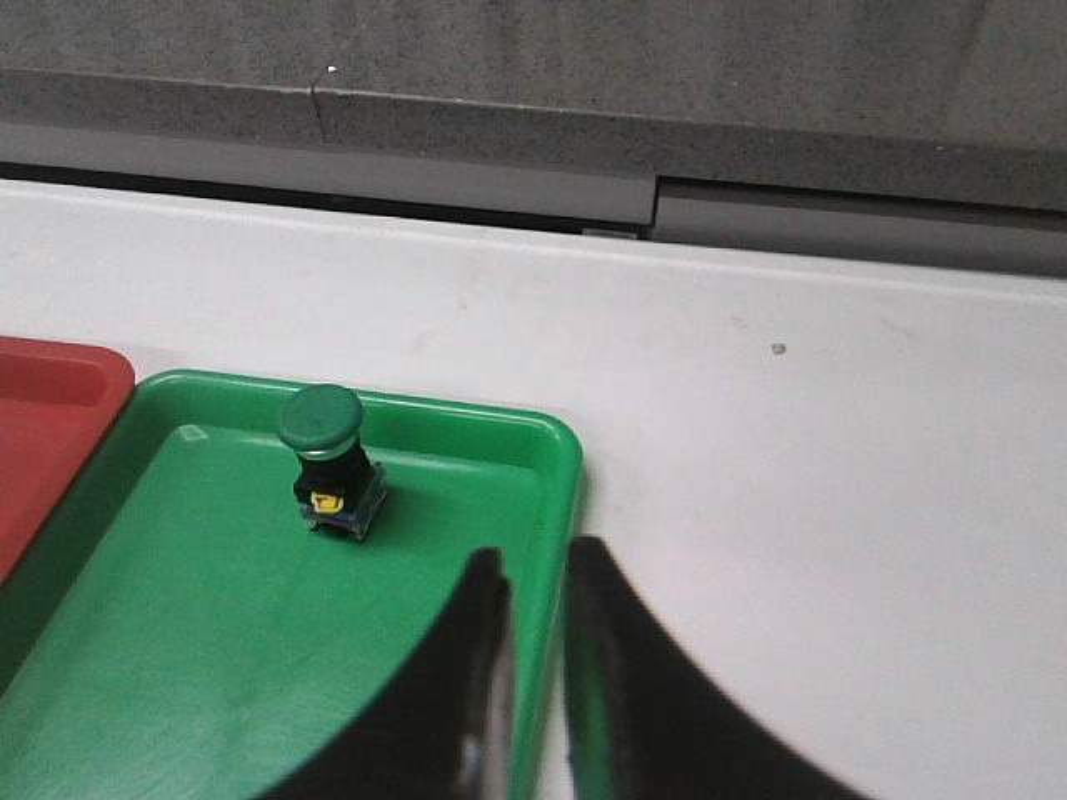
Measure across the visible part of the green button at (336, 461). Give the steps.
True span ≈ 3.3 cm
Opposite edges: (298, 471), (368, 453)
Span in the image = √((368 − 298)² + (471 − 453)²) = 72 px
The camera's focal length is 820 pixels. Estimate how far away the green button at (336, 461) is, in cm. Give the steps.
Distance from the camera = focal length × true span ÷ span in the image = 820 × 3.3 ÷ 72 = 37.6 cm
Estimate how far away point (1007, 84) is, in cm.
51.4
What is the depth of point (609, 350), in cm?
49.9
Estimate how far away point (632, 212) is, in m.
0.570
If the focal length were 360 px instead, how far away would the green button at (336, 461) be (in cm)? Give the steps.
Distance from the camera = focal length × true span ÷ span in the image = 360 × 3.3 ÷ 72 = 16.5 cm
